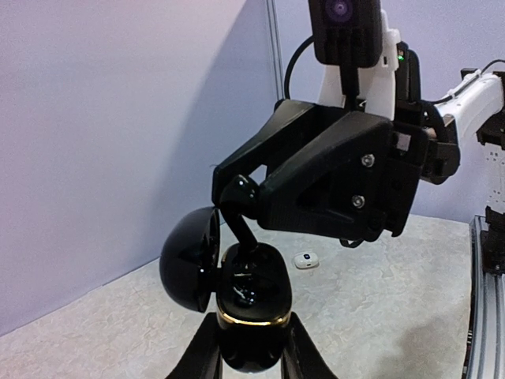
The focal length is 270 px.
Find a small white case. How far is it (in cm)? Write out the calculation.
Position in the image: (306, 259)
Endpoints: (293, 261), (318, 259)
Span in pixels = √((318 - 293)² + (261 - 259)²) = 25 px
Real span ≈ 5.5 cm
Distance from the camera = focal length · real span / span in pixels = 270 · 5.5 / 25 = 59.4 cm
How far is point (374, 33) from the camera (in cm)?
10.7
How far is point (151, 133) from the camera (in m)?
0.64
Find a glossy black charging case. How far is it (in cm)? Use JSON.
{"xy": [250, 296], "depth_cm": 7.2}
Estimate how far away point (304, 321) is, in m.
0.42
